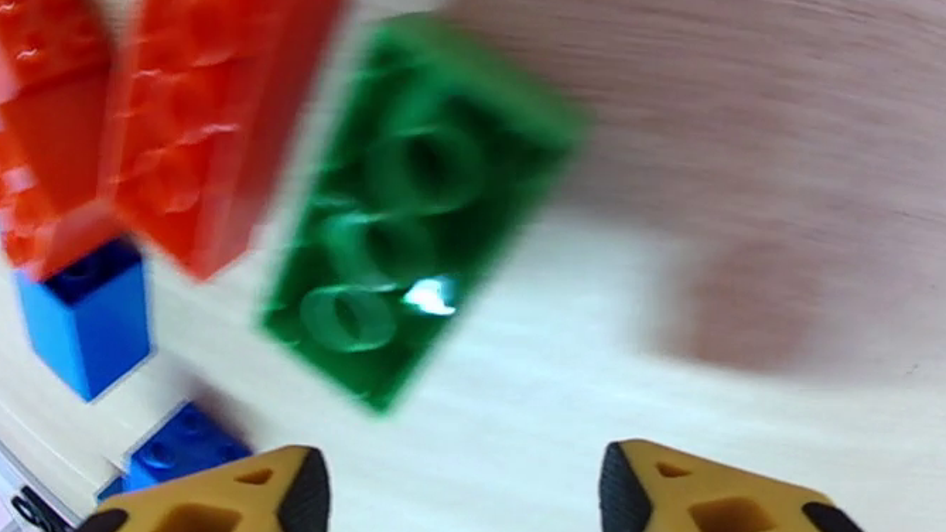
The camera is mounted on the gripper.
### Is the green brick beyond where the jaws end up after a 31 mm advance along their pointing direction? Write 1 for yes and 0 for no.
0

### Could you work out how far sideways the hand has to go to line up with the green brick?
left by 8 mm

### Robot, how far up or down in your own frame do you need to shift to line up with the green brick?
up by 42 mm

